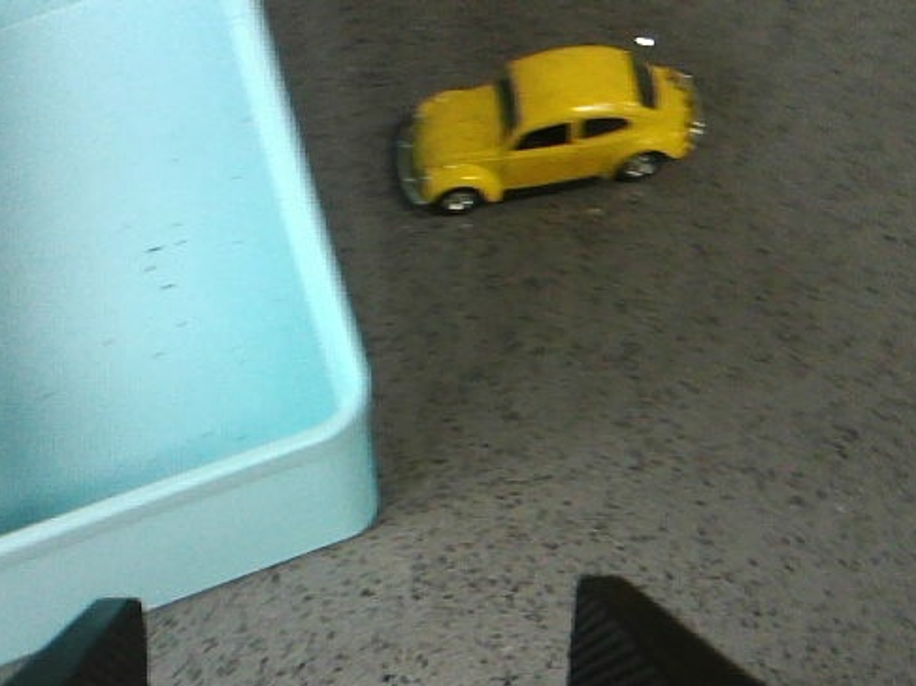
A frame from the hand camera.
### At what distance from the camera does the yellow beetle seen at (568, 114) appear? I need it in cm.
33.0 centimetres

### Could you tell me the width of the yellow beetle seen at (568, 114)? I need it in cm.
4.7 centimetres

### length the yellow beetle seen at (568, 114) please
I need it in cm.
11.6 centimetres

